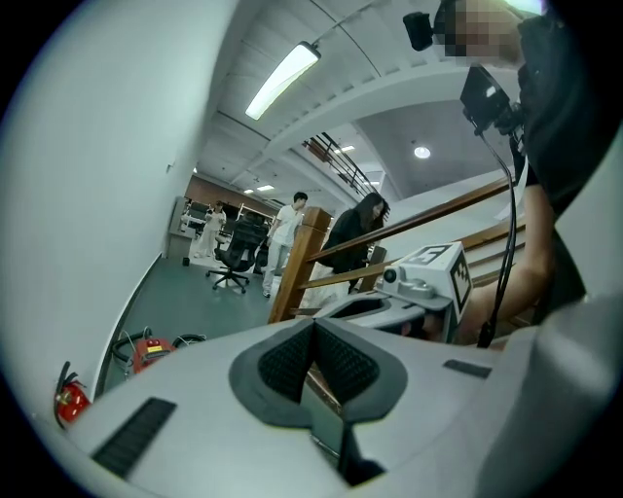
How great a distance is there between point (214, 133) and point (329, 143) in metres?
2.806

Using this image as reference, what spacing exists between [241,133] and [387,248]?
316.8 centimetres

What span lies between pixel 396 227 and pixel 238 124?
3.011 metres

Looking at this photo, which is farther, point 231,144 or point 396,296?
point 231,144

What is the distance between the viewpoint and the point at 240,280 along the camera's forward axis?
2290 mm

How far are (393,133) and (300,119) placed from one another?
3198mm

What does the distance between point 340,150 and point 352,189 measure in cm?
112.9

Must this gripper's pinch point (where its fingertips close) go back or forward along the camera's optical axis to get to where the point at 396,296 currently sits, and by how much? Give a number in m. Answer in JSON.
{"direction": "forward", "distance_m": 0.034}

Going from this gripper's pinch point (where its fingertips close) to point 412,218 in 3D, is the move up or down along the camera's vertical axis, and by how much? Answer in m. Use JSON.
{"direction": "up", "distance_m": 0.197}

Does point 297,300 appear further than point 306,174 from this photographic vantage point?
No

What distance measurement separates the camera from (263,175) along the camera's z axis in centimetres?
428.9

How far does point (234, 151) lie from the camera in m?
3.129

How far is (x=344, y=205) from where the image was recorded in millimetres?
4162

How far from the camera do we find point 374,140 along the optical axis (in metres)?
3.676

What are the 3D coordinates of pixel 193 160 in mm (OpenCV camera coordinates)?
(-2169, -1596, 2040)

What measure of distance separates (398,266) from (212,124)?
12.099 feet

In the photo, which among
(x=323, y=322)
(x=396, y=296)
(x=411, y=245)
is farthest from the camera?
(x=411, y=245)

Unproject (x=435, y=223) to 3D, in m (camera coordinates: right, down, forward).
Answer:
(1.714, -0.336, 1.663)

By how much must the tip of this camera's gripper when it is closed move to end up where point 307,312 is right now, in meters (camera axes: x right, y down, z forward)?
(-0.037, 0.404, 0.868)

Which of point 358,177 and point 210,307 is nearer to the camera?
point 210,307

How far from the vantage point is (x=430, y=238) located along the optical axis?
5.500 ft

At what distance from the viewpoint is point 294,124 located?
178.2cm

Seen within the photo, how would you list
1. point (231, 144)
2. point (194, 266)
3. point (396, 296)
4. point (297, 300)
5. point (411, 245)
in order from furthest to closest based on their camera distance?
point (231, 144) > point (194, 266) > point (411, 245) > point (297, 300) > point (396, 296)

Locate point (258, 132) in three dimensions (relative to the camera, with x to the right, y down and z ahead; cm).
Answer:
(-97.4, -212.3, 222.4)

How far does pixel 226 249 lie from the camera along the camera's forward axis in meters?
2.060

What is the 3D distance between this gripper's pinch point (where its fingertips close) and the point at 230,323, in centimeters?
161.9

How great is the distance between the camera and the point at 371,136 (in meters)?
3.559
